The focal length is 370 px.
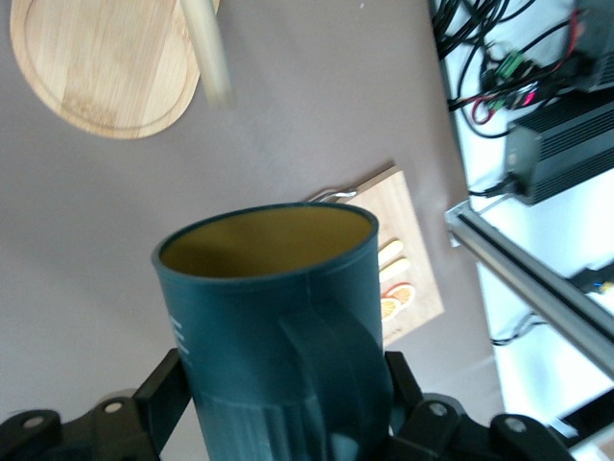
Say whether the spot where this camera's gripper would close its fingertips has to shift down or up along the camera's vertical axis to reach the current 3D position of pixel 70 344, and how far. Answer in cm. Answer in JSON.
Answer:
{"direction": "down", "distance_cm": 7.4}

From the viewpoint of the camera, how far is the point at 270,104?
0.38 meters

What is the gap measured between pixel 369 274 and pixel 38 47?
329 millimetres

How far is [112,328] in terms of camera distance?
46.6 cm

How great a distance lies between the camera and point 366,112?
16.60 inches

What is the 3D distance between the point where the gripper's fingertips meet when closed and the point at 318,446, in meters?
0.06

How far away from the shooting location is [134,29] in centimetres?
30.1

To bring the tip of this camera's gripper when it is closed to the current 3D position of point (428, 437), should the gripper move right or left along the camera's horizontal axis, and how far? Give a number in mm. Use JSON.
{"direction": "right", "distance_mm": 41}

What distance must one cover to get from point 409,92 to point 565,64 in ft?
0.67

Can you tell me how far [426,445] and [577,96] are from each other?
1.876ft

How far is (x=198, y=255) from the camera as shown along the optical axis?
148 mm

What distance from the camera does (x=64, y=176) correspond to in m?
0.35

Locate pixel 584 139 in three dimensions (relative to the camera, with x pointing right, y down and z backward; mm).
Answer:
(367, -127, -492)

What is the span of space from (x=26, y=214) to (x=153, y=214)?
115 mm

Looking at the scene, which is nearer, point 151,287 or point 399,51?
point 399,51

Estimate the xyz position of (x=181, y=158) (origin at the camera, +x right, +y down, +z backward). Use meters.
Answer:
(-0.131, -0.078, -0.380)

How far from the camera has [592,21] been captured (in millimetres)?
430

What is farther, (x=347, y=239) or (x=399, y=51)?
(x=399, y=51)

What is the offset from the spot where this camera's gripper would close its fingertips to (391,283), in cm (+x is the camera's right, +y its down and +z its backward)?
(13.7, 1.3, -40.9)

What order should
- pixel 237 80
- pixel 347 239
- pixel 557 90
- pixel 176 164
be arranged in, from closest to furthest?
pixel 347 239 → pixel 237 80 → pixel 176 164 → pixel 557 90

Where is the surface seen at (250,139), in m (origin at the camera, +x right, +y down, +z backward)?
(-0.063, -0.100, -0.394)

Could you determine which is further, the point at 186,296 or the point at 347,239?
the point at 347,239

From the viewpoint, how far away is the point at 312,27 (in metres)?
0.35

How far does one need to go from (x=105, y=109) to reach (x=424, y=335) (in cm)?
64.5

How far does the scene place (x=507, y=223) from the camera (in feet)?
2.08

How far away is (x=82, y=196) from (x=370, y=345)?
14.54 inches

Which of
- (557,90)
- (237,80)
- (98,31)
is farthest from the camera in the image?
(557,90)
